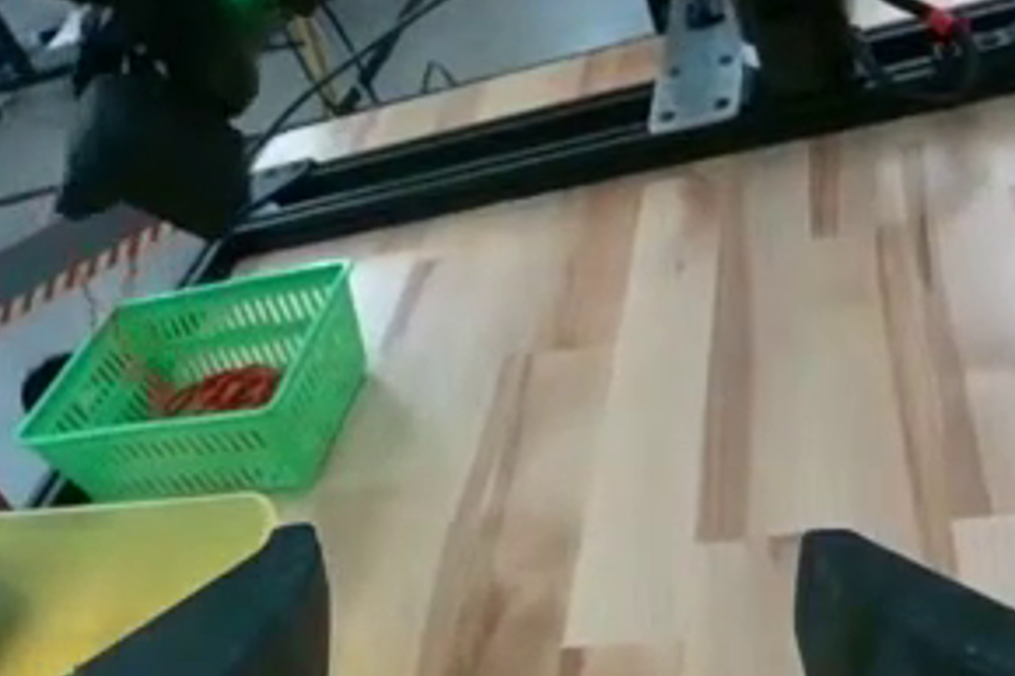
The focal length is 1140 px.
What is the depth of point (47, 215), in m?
3.54
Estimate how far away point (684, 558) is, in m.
0.41
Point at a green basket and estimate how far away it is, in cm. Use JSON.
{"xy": [271, 320], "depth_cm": 58.5}
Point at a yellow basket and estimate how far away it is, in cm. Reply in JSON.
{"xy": [15, 593], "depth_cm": 49.9}
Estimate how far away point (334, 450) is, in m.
0.54
